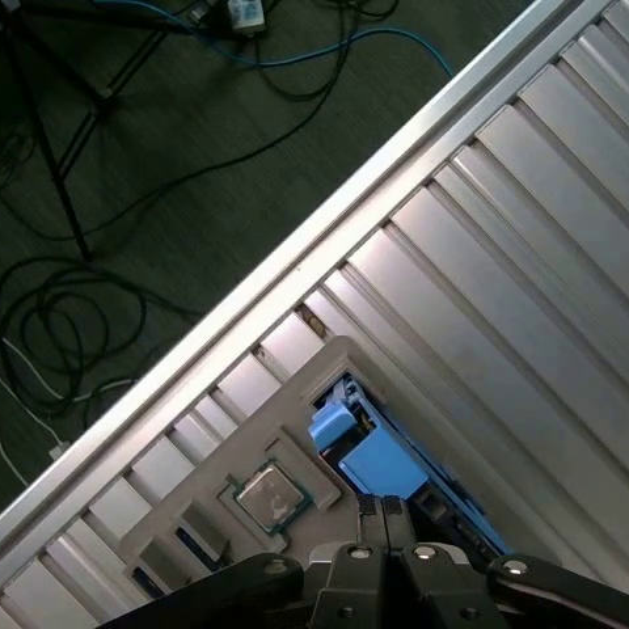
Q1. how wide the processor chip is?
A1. ~3.6 cm

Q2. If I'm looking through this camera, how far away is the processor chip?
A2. ~32.5 cm

